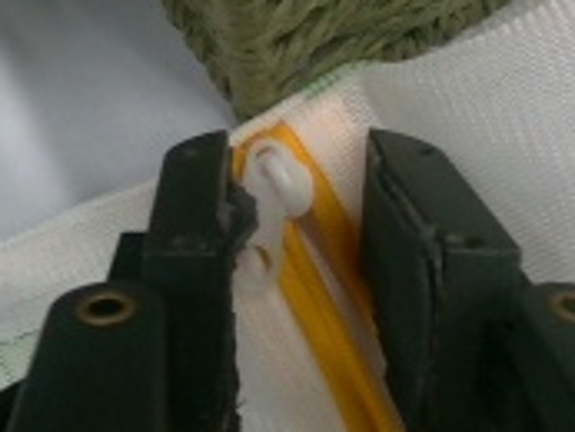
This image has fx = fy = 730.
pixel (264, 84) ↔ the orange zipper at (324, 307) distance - 30 millimetres
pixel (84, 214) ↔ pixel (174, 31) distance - 40 millimetres
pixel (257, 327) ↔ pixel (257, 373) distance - 6 millimetres
